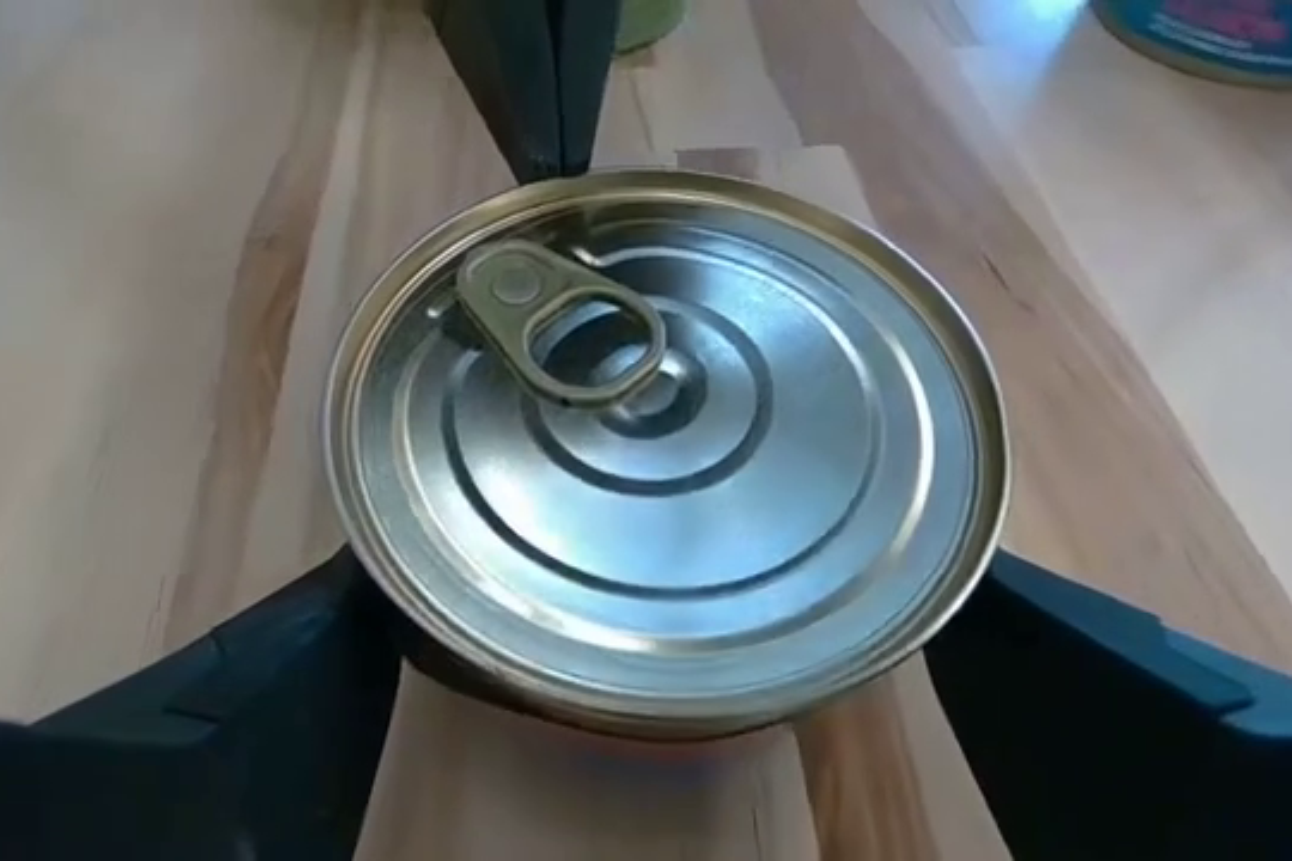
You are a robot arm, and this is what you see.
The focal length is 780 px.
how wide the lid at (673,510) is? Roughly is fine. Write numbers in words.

eight centimetres

